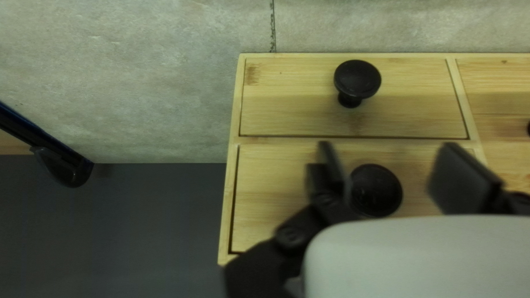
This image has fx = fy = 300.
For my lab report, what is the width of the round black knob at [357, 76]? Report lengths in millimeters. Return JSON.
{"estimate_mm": 28}
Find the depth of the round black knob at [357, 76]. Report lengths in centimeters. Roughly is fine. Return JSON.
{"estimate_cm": 18}
